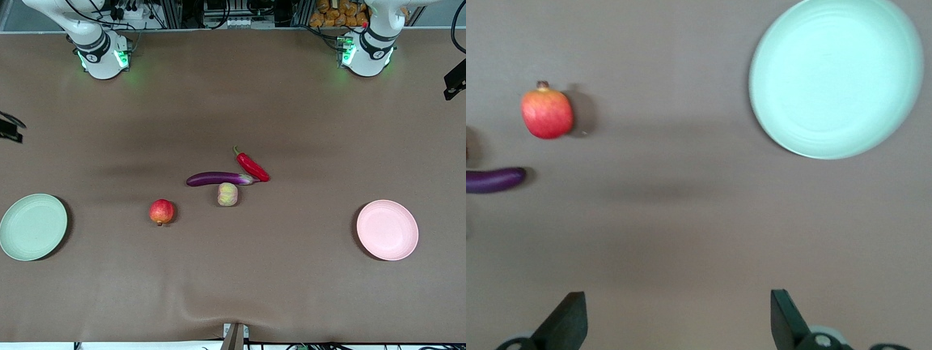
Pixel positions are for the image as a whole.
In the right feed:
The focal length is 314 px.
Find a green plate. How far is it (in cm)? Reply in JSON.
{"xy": [836, 75], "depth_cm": 45.2}
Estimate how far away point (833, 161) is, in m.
0.49
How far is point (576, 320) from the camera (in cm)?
13.8
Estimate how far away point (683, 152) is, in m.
0.52
